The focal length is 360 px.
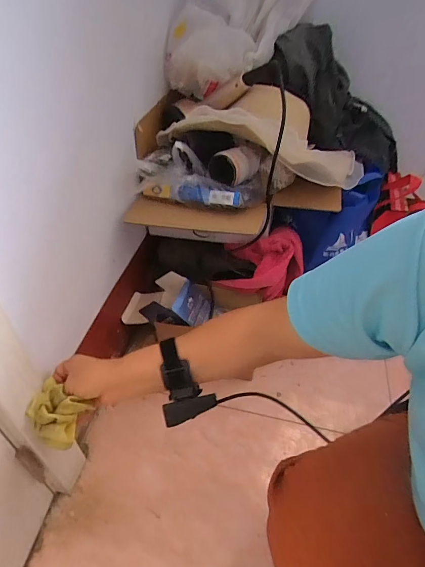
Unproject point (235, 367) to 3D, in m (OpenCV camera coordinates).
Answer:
(0.028, 0.104, 0.446)

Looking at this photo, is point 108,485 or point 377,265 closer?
point 377,265

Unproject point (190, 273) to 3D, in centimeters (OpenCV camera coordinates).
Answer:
(-4.8, -2.2, 81.4)

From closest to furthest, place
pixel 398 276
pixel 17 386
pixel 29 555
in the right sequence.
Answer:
1. pixel 398 276
2. pixel 17 386
3. pixel 29 555

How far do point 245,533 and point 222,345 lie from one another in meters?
0.378

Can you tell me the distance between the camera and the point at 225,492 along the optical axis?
644mm

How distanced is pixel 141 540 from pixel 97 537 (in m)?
0.074

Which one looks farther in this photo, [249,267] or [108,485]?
[249,267]

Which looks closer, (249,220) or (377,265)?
(377,265)

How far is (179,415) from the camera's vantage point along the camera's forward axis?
1.532 ft

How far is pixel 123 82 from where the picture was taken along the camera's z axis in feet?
2.776

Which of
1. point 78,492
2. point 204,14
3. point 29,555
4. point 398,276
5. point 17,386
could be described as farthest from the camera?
point 204,14

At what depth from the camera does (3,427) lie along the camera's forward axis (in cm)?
45.4

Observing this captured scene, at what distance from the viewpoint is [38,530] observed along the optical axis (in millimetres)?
597

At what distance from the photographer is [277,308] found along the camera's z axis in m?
0.425

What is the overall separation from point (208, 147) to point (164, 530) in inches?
29.39

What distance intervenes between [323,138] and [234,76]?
23.9 centimetres

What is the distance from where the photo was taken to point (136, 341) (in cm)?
79.7

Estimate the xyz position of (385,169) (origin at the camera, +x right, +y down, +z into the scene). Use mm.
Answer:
(415, -273, 869)

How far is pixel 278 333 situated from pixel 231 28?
1.968 ft

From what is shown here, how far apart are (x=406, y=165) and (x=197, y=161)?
0.540 metres

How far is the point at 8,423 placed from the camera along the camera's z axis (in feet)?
1.501

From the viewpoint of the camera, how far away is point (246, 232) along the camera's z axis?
619mm
